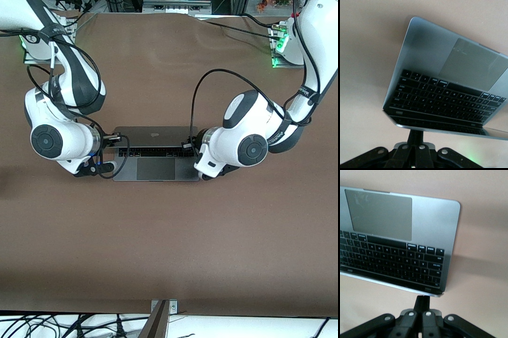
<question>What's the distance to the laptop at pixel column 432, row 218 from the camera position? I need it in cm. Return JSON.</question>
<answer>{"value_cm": 24.5}</answer>
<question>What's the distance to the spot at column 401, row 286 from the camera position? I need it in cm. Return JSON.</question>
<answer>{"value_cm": 32.7}</answer>
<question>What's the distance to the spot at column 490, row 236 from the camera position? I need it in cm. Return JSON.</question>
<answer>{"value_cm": 23.6}</answer>
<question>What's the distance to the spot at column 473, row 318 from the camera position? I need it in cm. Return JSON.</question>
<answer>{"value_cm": 35.1}</answer>
